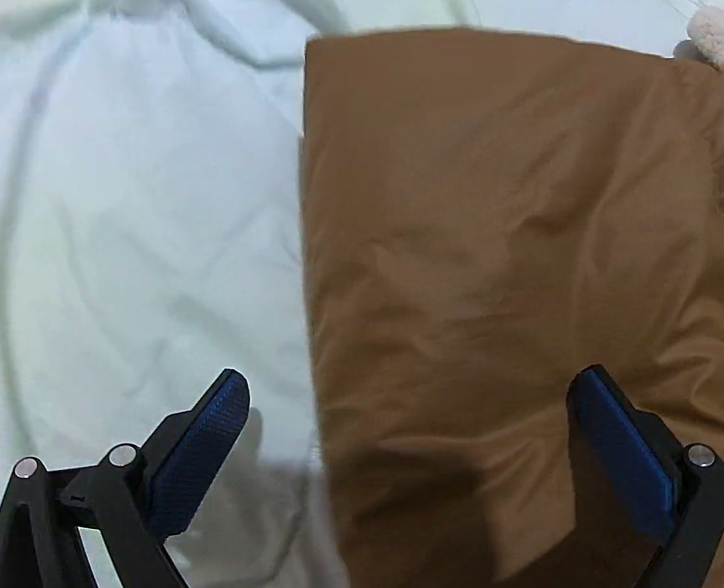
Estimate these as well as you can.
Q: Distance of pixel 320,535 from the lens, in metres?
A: The camera is 0.127 m from pixel 320,535.
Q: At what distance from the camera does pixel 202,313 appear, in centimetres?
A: The camera is 15.5 cm from pixel 202,313.
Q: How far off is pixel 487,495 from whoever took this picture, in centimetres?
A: Approximately 10.0 cm.
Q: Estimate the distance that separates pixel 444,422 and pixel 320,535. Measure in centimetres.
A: I get 6.9 cm.
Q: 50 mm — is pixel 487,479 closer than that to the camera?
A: no
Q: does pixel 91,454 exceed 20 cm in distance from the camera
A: no
